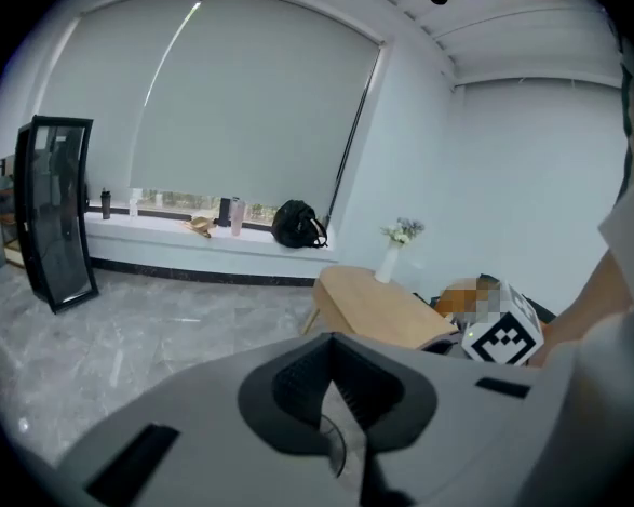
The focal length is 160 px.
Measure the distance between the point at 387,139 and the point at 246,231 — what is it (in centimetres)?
139.2

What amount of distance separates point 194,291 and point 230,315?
1.172ft

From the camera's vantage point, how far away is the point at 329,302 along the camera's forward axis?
606mm

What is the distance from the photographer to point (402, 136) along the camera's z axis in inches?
45.48

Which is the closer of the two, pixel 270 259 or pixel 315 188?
pixel 270 259

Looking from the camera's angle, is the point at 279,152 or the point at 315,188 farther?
the point at 315,188

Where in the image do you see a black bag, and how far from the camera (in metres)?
[298,225], 1.103 metres

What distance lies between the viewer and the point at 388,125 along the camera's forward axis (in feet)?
3.559

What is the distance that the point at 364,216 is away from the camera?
4.450 ft

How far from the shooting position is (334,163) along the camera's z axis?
4.372 feet

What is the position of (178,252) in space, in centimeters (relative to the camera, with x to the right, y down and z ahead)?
(-97.4, -0.9, 97.2)

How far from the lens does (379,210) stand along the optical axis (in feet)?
4.535

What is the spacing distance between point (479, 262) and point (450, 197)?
0.704 metres

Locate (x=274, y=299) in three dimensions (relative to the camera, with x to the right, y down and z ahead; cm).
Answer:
(-31.6, 34.6, 118.1)

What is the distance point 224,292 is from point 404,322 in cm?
115.1

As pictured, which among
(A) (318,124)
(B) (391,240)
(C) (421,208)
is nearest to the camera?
(B) (391,240)

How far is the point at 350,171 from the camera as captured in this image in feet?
4.139

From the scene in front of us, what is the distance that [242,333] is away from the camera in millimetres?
826
